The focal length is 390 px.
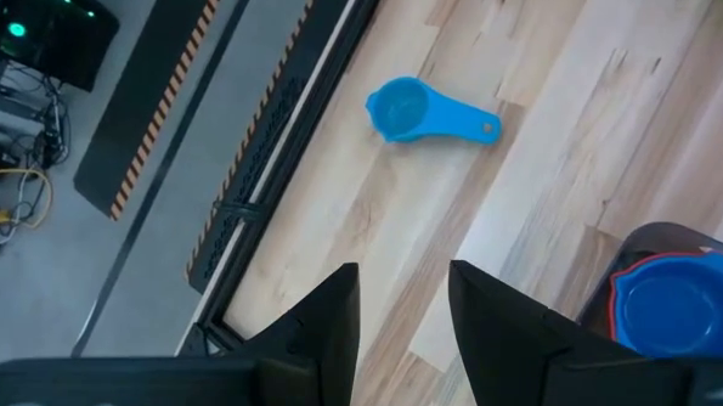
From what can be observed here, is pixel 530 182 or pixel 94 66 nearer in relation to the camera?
pixel 530 182

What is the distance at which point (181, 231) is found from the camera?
173.6 centimetres

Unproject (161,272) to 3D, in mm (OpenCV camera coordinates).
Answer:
(-887, 310, 1740)

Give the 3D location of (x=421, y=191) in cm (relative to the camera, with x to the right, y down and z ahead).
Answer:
(6.4, -1.2, 42.1)

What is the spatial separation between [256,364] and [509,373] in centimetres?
5.3

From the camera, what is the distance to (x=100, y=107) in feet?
7.149

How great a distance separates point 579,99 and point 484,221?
0.146 metres

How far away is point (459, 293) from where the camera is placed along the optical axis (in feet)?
0.310

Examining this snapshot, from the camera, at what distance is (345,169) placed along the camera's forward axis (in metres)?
0.466

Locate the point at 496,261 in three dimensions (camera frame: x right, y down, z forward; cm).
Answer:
(12.9, 5.7, 37.4)

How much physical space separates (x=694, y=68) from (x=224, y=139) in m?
1.664

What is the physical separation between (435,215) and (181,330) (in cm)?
155.1

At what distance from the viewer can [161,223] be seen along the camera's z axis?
1.803 m

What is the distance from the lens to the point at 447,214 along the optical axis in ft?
1.325

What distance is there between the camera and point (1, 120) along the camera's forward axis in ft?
7.884

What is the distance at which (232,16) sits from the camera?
6.079ft

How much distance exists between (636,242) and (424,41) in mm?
306

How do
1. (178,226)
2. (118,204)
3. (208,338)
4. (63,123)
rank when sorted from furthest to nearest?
(63,123) > (118,204) > (178,226) > (208,338)

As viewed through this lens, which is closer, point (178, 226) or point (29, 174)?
point (178, 226)

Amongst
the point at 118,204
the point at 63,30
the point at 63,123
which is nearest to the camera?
the point at 118,204

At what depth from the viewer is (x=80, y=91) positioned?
7.552 ft

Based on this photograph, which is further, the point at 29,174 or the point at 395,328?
the point at 29,174

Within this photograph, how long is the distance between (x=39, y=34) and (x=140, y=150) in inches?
32.83
